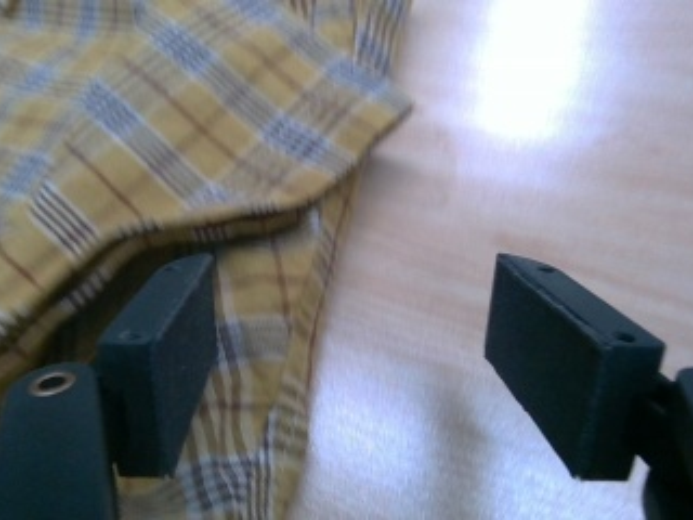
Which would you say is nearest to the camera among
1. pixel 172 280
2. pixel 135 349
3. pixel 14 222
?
pixel 135 349

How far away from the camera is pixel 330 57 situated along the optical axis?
0.16 metres

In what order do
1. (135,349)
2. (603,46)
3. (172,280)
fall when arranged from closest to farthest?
1. (135,349)
2. (172,280)
3. (603,46)

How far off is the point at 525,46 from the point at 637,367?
0.589ft

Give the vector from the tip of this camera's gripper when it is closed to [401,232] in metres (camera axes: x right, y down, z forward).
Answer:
(0.017, -0.015, 0.040)

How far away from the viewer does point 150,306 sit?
73 millimetres

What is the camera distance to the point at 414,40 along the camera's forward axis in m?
0.21

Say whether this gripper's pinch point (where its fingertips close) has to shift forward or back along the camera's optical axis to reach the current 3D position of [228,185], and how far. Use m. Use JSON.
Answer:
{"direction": "forward", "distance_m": 0.026}

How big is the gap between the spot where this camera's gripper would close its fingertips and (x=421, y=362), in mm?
33

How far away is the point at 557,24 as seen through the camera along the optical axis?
0.715 ft

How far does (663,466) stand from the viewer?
0.07 meters

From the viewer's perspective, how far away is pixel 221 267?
11.7cm

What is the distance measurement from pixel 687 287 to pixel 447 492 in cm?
9.4

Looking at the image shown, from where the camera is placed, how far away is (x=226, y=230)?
4.93 inches

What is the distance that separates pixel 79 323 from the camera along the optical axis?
0.426 feet

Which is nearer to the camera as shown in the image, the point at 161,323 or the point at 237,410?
the point at 161,323

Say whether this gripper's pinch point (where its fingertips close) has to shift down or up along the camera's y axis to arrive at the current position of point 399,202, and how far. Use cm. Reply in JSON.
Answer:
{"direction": "up", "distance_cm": 2.6}

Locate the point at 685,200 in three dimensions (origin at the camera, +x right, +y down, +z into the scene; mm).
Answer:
(110, -19, 162)

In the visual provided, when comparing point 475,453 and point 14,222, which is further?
point 14,222

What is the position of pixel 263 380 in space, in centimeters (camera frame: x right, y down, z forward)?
(-1.8, 2.6, 10.3)

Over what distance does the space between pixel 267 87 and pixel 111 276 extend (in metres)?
0.08

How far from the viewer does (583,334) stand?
0.07 meters

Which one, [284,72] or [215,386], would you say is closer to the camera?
[215,386]

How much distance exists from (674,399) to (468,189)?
106mm

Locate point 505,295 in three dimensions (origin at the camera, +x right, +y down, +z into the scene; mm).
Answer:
(30, 7, 93)

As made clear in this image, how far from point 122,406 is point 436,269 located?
102 millimetres

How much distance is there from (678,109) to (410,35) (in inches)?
4.30
